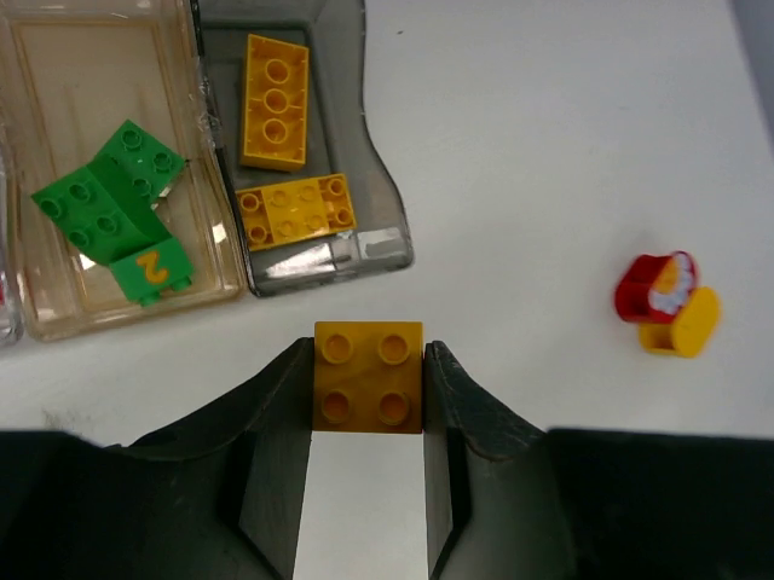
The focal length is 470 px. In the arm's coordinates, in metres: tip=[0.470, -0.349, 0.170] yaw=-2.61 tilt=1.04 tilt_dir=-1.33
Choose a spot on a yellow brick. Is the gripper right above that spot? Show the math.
Yellow brick: pixel (367, 361)
Spot straight below the gripper: (364, 351)
Error right in the picture ≈ -0.004 m
Error up in the picture ≈ -0.002 m
Picture right, in the arm's axes = (cos(yaw), sin(yaw)) = (cos(-2.61), sin(-2.61)) = (-0.862, -0.507)
Picture up, in the arm's axes = (-sin(yaw), cos(yaw)) = (0.507, -0.862)
Move = error right × picture right + error up × picture up = -0.004 × (-0.862, -0.507) + (-0.002) × (0.507, -0.862) = (0.002, 0.004) m
Target = tip + move = (0.470, -0.349) + (0.002, 0.004) = (0.472, -0.345) m
Length of the move = √(0.002² + 0.004²) = 0.004 m
Lined up (within 0.02 m)? 0.004 < 0.02, so yes
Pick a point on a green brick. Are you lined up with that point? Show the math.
Green brick: pixel (160, 266)
Spot straight below the gripper: (364, 351)
Error right in the picture ≈ -0.059 m
Error up in the picture ≈ 0.036 m
Picture right, in the arm's axes = (cos(yaw), sin(yaw)) = (cos(-2.61), sin(-2.61)) = (-0.862, -0.507)
Picture up, in the arm's axes = (-sin(yaw), cos(yaw)) = (0.507, -0.862)
Move = error right × picture right + error up × picture up = -0.059 × (-0.862, -0.507) + 0.036 × (0.507, -0.862) = (0.069, -0.001) m
Target = tip + move = (0.470, -0.349) + (0.069, -0.001) = (0.539, -0.350) m
Length of the move = √(0.069² + (-0.001)²) = 0.069 m
Lined up (within 0.02 m)? 0.069 ≥ 0.02, so no
